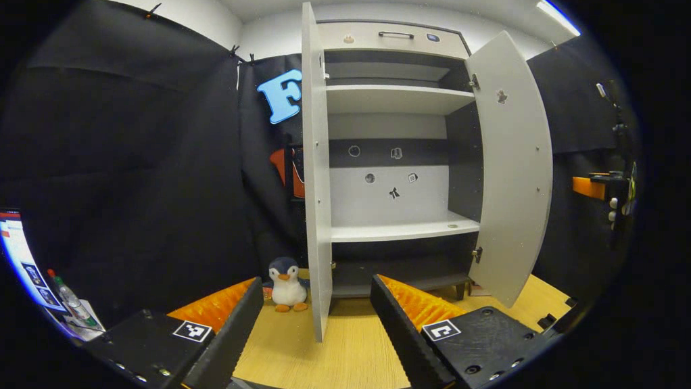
The spot at pixel (262, 132) — depth?
=> About 108.9 centimeters.
The penguin toy at (288, 285) is how far from the camera?
=> About 71.8 centimeters.
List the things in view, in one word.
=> cabinet
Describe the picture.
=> A wide-angle view from a gripper shows an open, mostly empty cabinet standing against black curtains, with a plush toy beside it.
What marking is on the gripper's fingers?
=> black and white square markers
Could you estimate how far the grey cabinet at (393, 40) is from the camera?
=> About 48.6 centimeters.
